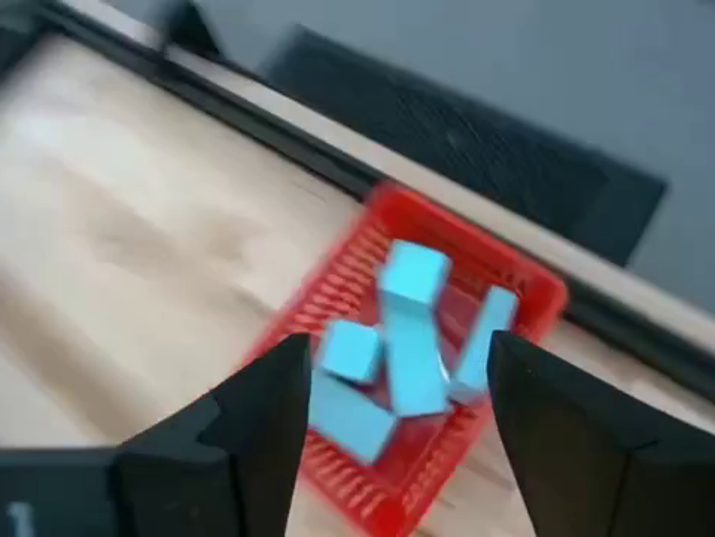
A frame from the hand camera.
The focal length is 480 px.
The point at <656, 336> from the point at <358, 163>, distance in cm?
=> 19.7 cm
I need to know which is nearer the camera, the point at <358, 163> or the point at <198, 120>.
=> the point at <358, 163>
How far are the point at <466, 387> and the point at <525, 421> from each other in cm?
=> 15.8 cm
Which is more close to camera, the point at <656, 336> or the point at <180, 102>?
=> the point at <656, 336>
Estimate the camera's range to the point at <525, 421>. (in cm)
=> 8.4 cm
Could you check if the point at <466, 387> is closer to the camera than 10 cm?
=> no
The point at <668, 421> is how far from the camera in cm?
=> 6.4 cm
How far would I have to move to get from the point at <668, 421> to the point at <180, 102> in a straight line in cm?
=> 39.0 cm
